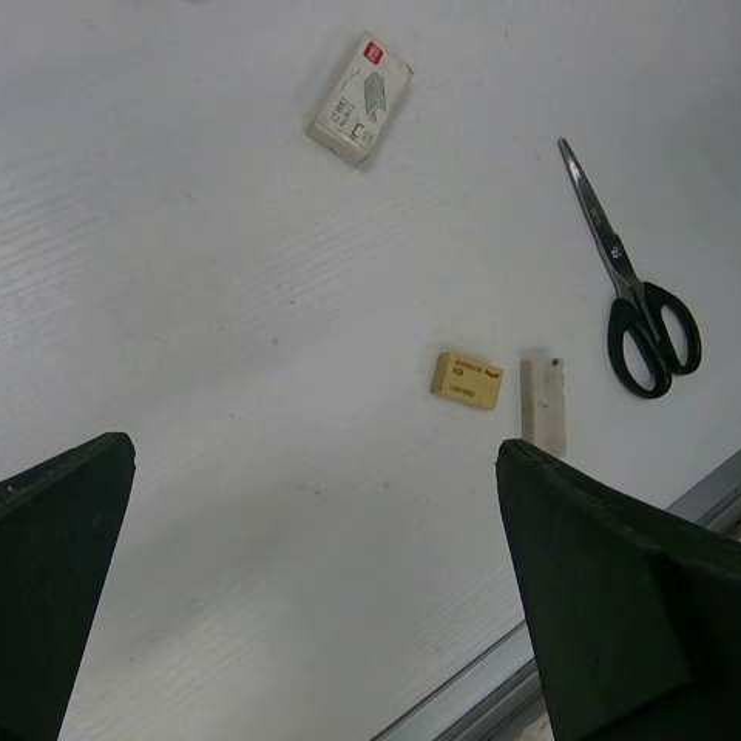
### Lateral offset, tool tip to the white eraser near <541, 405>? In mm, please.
113 mm to the right, approximately.

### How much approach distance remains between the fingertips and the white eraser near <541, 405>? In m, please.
Around 0.108 m forward.

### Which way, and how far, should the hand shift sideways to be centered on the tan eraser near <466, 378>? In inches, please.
That's 2.8 in to the right.

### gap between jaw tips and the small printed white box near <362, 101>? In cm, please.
It's 19.6 cm.

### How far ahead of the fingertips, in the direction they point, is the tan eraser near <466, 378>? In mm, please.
It's 109 mm.

